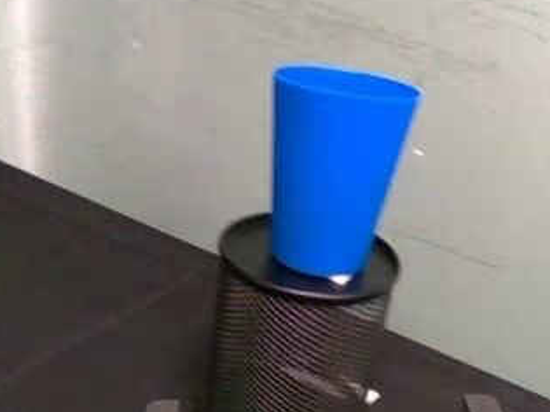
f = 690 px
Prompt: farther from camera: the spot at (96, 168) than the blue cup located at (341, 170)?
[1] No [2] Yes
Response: 2

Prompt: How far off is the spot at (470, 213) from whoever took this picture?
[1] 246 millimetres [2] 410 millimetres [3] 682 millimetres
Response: 3

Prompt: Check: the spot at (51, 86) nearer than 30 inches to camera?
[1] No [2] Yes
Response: 1

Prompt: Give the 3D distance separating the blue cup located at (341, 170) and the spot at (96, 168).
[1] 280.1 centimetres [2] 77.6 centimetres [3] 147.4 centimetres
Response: 2

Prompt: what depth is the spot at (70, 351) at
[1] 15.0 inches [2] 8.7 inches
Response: 1

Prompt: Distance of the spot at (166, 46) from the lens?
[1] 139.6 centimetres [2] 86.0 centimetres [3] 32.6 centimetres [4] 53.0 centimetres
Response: 2

